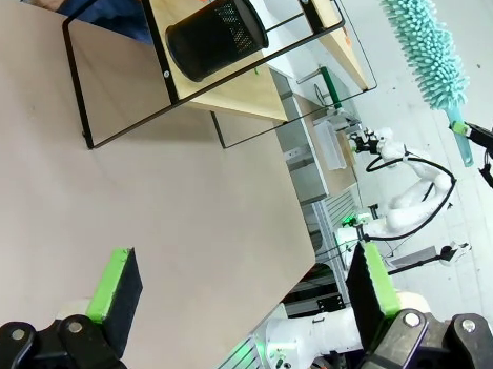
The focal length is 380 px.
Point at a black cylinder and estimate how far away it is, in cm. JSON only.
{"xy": [223, 33], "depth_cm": 40.0}
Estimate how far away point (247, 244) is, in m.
0.89
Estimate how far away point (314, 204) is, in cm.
182.7
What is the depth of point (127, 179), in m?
0.61
